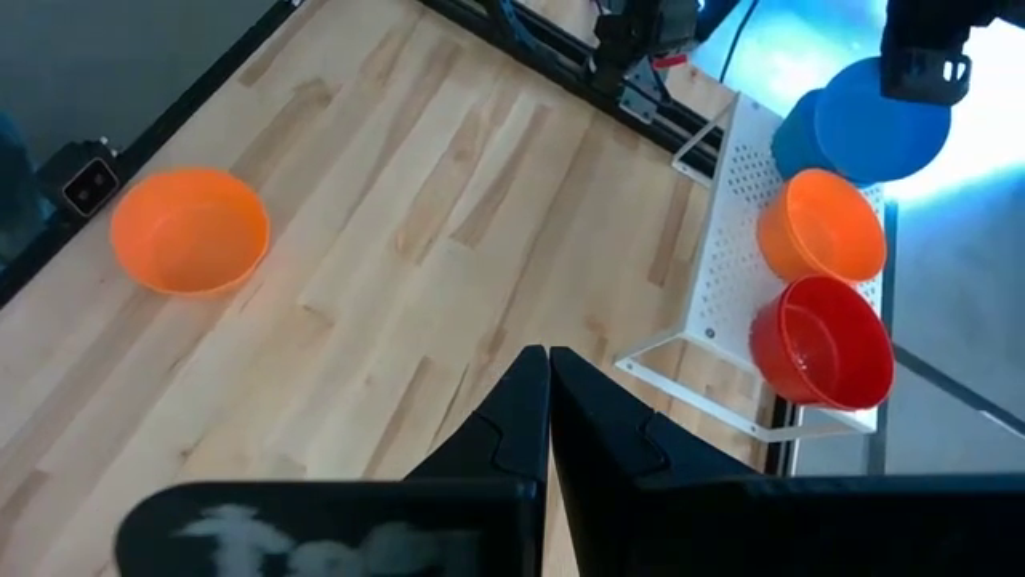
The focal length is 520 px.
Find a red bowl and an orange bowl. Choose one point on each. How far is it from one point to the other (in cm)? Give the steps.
Red bowl: pixel (820, 342), depth ~ 49.2 cm
Orange bowl: pixel (189, 225), depth ~ 47.8 cm
Gap in the image plane ~ 60.0 cm
Depth gap = 49.2 - 47.8 = 1.4 cm
Total distance = sqrt(gap in the image plane**2 + depth gap**2) = sqrt(60.0**2 + 1.4**2) = 60.0 cm
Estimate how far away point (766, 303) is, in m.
0.498
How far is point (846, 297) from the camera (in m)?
0.470
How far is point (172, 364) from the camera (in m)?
0.439
